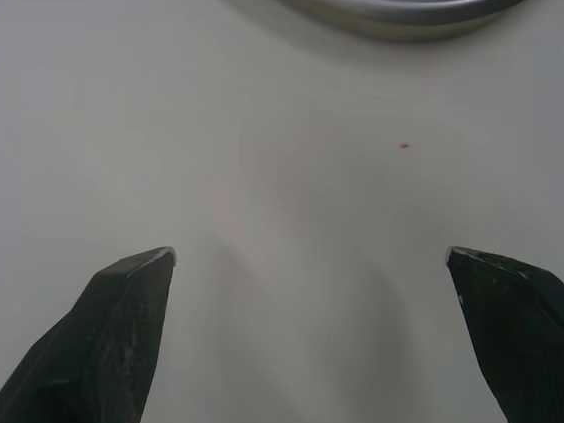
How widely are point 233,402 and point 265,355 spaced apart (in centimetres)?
1.8

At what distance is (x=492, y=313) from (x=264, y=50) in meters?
0.130

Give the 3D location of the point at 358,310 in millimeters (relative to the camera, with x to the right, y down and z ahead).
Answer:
(27, 35, 137)

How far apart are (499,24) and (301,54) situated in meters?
0.077

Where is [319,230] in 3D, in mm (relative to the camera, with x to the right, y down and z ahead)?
(14, 7, 145)

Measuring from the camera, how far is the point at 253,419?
129 millimetres

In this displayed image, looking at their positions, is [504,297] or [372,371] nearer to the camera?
[504,297]

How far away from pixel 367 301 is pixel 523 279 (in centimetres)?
6.9

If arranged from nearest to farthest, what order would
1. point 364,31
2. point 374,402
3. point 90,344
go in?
point 90,344, point 374,402, point 364,31

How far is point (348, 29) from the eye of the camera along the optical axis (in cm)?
16.1

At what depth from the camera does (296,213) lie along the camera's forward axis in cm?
14.7

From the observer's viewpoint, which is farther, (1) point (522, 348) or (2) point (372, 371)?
(2) point (372, 371)

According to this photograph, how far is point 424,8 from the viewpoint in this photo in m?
0.146

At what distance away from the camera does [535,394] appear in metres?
0.067

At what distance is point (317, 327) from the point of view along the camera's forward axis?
0.449 feet

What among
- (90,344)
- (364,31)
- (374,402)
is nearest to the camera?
(90,344)

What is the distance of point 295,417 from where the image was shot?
129 millimetres

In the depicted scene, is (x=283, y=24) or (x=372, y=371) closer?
(x=372, y=371)

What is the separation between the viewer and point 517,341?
0.072 metres

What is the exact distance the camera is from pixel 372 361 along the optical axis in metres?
0.131

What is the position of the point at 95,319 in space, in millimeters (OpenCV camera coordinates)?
(-30, 17, 62)

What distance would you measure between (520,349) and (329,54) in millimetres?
127

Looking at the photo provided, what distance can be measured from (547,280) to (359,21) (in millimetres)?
124
